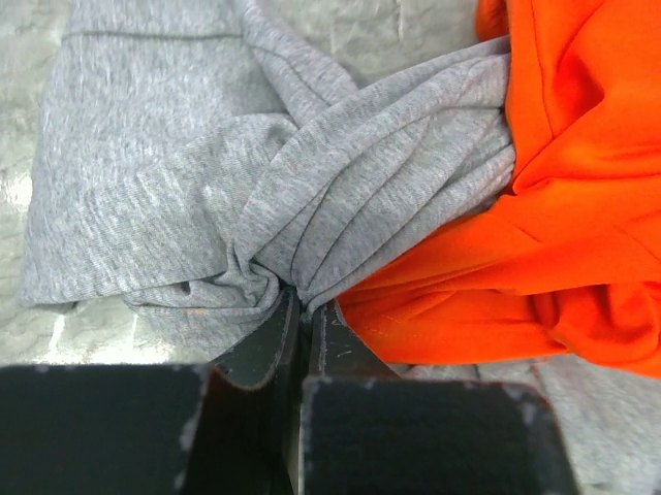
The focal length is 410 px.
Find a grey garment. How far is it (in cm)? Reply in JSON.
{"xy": [214, 164], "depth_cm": 13.8}
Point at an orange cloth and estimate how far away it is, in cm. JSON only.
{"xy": [547, 273], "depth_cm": 15.1}
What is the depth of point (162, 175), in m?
0.14
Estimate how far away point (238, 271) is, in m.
0.14
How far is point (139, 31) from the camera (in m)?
0.17
